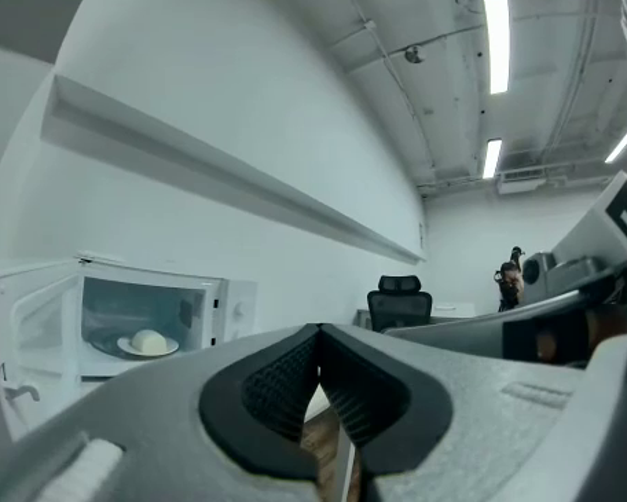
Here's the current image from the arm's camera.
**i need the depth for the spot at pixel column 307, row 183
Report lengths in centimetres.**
112 cm.

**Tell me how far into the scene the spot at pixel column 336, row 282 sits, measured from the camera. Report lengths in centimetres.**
163 cm.

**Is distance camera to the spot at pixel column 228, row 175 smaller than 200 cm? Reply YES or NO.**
YES.

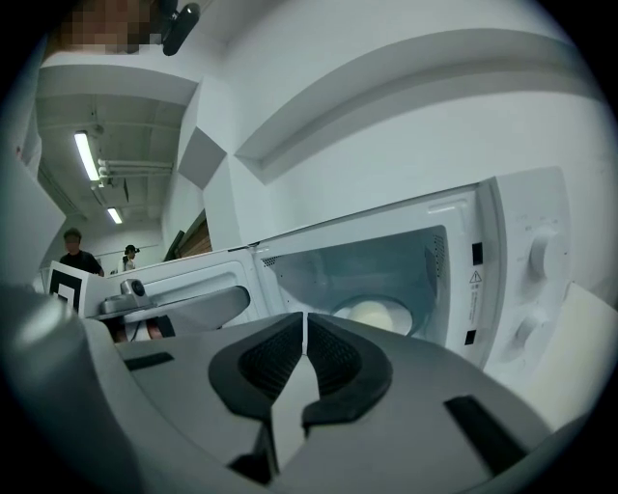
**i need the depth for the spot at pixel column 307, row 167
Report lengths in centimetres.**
57 cm.

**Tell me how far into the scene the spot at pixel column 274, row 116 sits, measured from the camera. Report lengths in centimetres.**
44 cm.

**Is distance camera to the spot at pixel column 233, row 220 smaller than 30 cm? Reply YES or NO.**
NO.

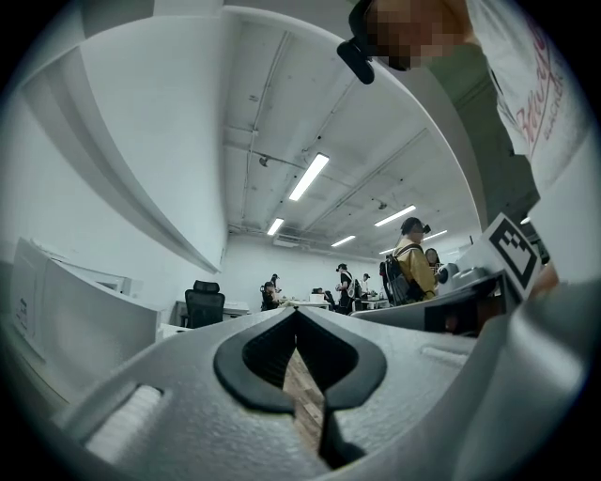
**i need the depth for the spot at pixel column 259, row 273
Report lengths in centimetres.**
491 cm.

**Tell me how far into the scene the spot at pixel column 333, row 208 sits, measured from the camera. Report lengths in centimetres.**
404 cm.

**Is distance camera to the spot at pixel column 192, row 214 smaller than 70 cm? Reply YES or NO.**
NO.

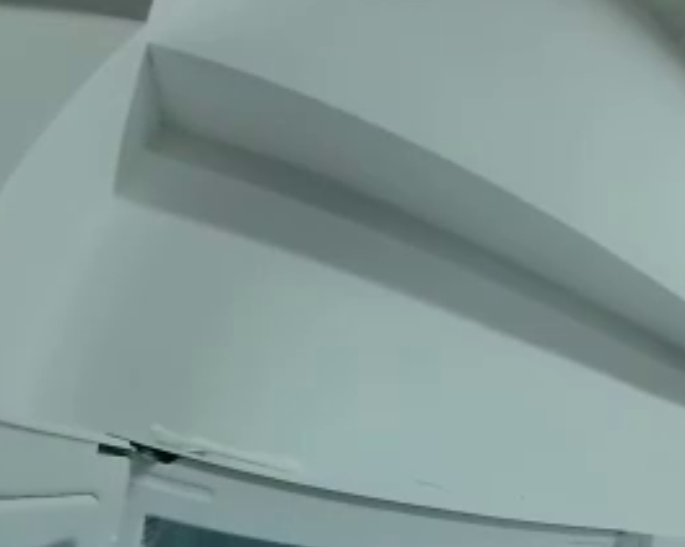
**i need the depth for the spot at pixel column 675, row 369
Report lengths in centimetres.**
70 cm.

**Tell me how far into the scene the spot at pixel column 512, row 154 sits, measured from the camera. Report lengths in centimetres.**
62 cm.

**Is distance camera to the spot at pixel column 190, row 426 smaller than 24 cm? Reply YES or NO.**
NO.

